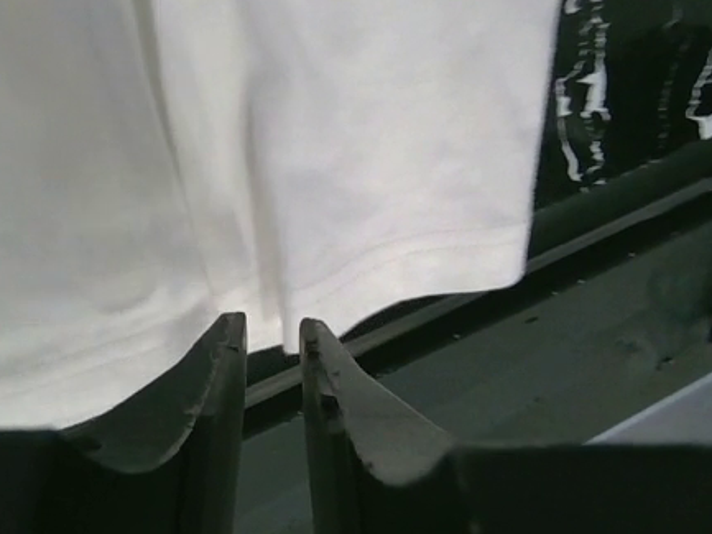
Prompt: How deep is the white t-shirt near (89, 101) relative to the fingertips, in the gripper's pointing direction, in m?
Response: 0.03 meters

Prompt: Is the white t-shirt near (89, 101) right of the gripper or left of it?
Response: left

